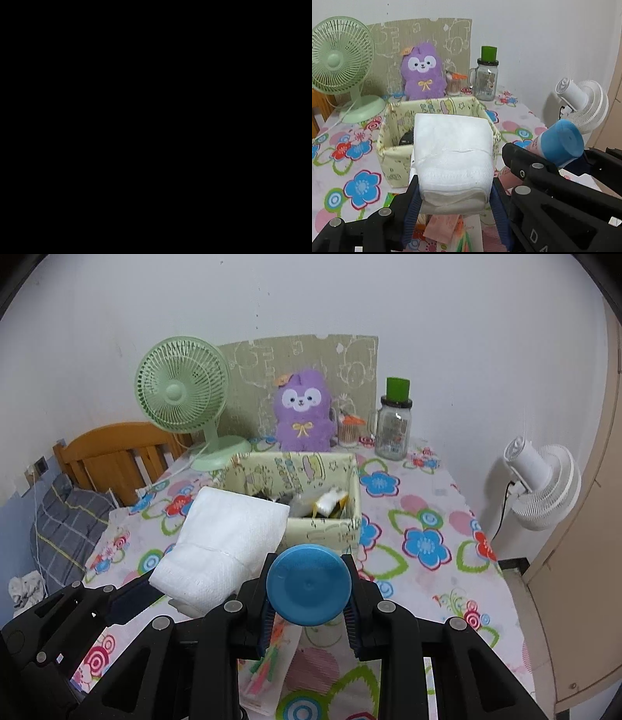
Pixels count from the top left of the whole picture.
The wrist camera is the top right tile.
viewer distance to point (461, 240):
21 centimeters.
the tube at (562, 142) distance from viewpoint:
9 centimeters.
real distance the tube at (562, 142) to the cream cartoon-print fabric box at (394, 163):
23 centimeters.
